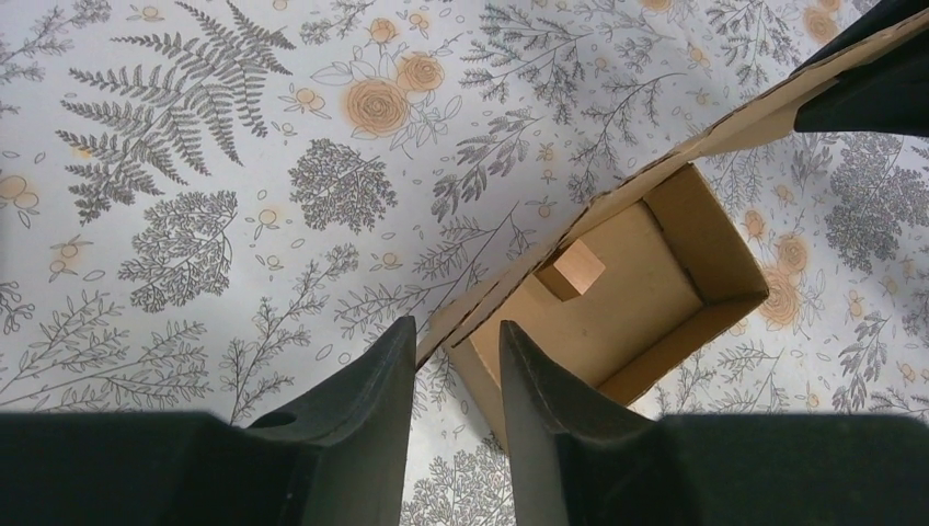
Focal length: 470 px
Starting from the centre of the picture, which direction leads away from the box near 776,106, left or right? Return JSON. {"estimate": "left"}
Taking the small wooden block near 575,267 as zero, is the gripper's sideways error toward the camera's right or left? Return JSON. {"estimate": "left"}
